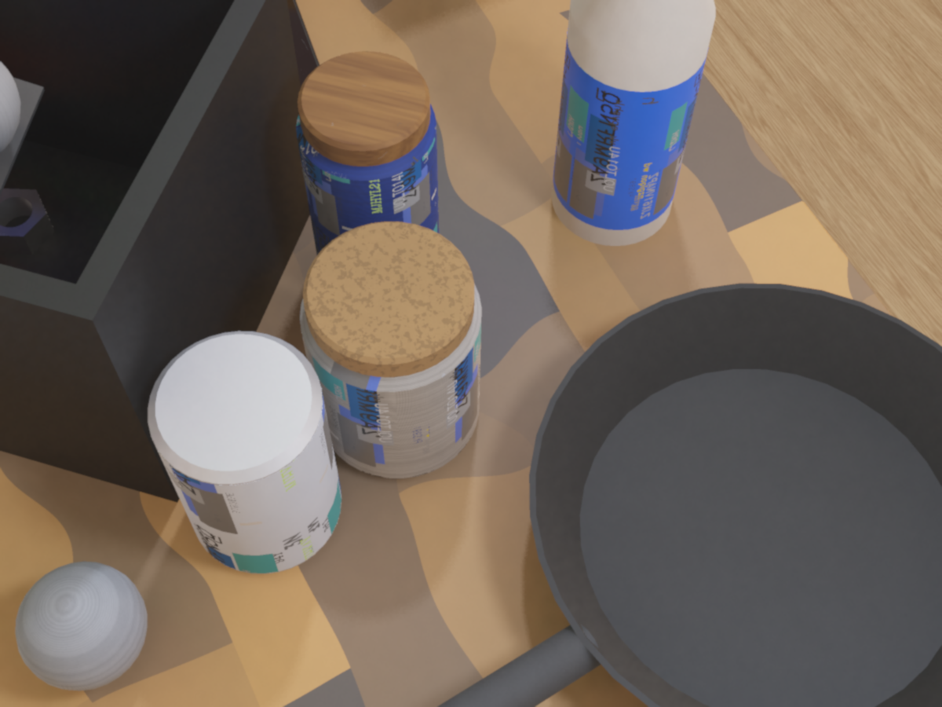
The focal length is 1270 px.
1. Q: distance between the ball at 81,626 and the can at 248,449?
[a] 4 inches
[b] 2 inches
[c] 3 inches
[d] 1 inch
[a]
2. Is the jar at 367,144 more distant from the camera than 10 inches?
[a] Yes
[b] No
[a]
3. what is distance of the spot at pixel 833,204 to the camera
[a] 73 inches
[b] 35 inches
[c] 17 inches
[a]
4. Is it more than 10 inches from the camera to the can at 248,449?
[a] No
[b] Yes
[b]
5. Is it the spot at pixel 71,97 or the ball at 81,626 that's farther from the camera?
[a] the ball at 81,626
[b] the spot at pixel 71,97
[b]
6. What's the distance to the spot at pixel 323,511 from the camera position?
[a] 23 inches
[b] 4 inches
[c] 13 inches
[d] 7 inches
[a]
7. Range to the spot at pixel 173,570?
[a] 49 inches
[b] 24 inches
[c] 99 inches
[b]
